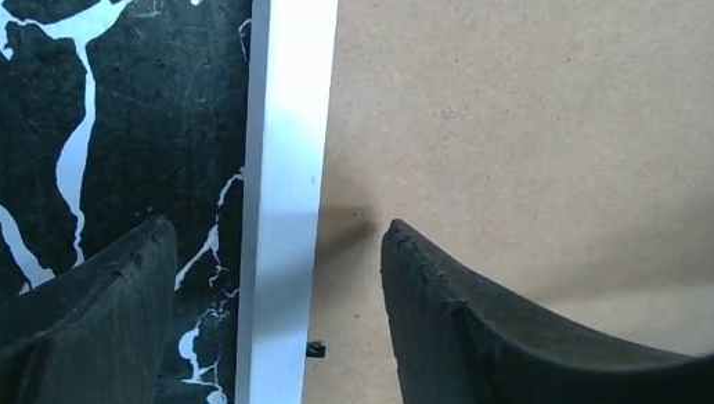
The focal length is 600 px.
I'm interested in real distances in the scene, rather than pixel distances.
[request] Report the point-to-point distance between pixel <177, 264> and pixel <51, 137>. Answer in a sentence.
[reply] As the crow flies, pixel <177, 264> to pixel <51, 137> is 4.5 cm.
[request] Depth reading at pixel <307, 25>? Answer in a sentence.
[reply] Looking through the camera, pixel <307, 25> is about 12.9 cm away.
[request] is the camera less than 20 cm away from pixel <51, 137>
(Y/N)
[reply] Y
[request] What depth does the camera see pixel <651, 242> at? Answer in a sentence.
[reply] From where the picture was taken, pixel <651, 242> is about 20.9 cm away.
